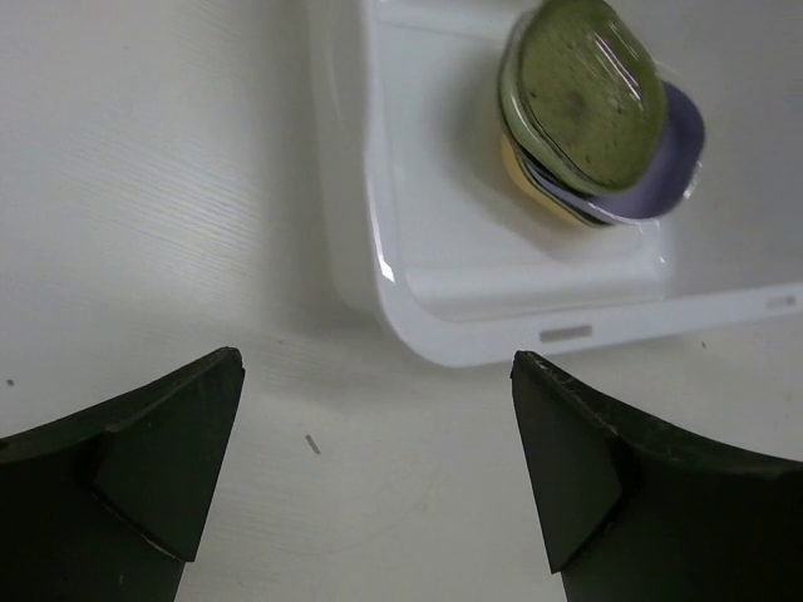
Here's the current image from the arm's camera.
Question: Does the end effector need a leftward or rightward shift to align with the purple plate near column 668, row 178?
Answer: Pretty sure it's right.

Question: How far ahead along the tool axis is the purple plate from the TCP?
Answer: Looks like 10.2 inches.

